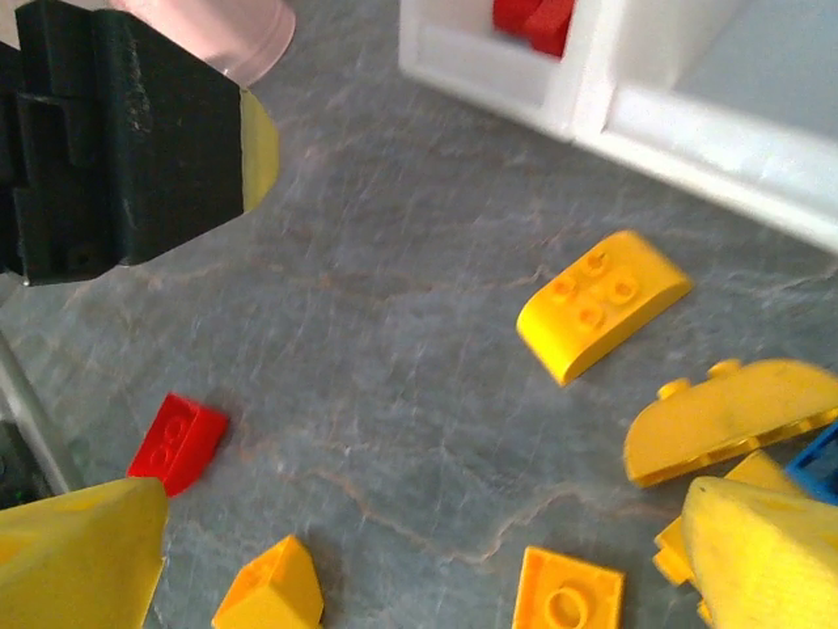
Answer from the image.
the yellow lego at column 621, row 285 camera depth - 19.0 centimeters
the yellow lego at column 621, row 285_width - 3.5 centimeters
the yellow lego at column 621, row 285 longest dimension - 6.1 centimeters
